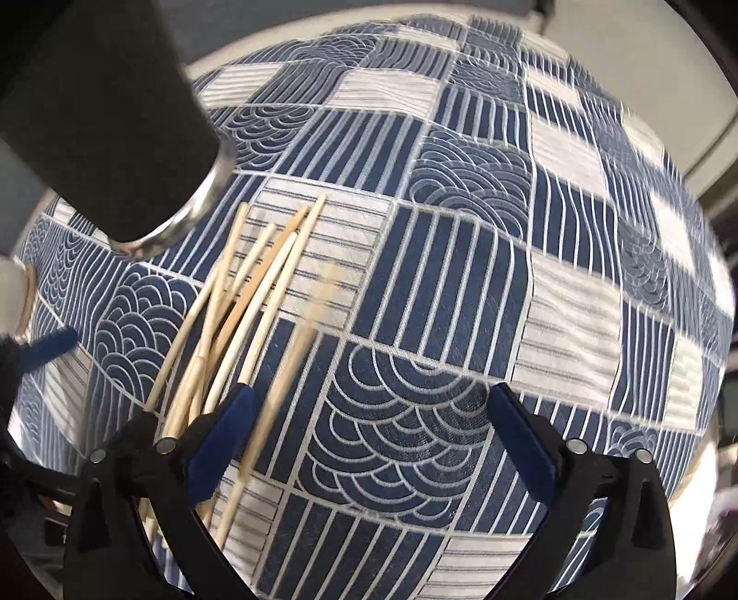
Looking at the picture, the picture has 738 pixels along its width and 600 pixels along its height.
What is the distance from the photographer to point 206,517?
94mm

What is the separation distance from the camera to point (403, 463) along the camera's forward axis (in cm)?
10.5

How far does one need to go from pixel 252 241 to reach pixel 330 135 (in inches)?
3.33

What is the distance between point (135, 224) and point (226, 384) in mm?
106

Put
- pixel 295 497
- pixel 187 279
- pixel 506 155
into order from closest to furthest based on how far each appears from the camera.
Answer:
pixel 295 497
pixel 187 279
pixel 506 155

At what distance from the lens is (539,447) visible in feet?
0.214

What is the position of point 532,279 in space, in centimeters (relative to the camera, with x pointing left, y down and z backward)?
(-8.3, -1.4, -12.6)

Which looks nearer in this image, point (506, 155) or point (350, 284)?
point (350, 284)

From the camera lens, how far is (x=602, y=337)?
11.7cm

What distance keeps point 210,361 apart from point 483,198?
0.535 ft

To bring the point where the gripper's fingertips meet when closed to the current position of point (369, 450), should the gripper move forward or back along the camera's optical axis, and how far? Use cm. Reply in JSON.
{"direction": "back", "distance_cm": 2.3}

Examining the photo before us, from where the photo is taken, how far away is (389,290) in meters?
0.125

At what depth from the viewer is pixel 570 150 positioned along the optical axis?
0.515 feet

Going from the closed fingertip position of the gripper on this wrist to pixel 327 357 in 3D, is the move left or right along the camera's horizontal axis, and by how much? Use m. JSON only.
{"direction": "left", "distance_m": 0.018}

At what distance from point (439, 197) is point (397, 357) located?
0.282 ft

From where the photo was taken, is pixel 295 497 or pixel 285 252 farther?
pixel 285 252

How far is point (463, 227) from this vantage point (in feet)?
0.439

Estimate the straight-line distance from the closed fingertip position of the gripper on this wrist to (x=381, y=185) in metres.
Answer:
0.102

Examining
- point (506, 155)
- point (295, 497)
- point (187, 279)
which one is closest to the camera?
point (295, 497)

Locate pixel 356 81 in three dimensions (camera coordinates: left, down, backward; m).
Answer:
(0.010, -0.180, -0.174)

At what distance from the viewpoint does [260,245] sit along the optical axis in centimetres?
13.2

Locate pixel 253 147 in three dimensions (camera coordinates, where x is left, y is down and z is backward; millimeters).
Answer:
(76, -105, -154)

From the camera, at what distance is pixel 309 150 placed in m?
0.151

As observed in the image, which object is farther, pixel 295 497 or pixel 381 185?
pixel 381 185

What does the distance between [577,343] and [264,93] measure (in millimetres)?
281

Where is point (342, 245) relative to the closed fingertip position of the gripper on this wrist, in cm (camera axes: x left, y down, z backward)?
(1.4, -6.6, -0.3)
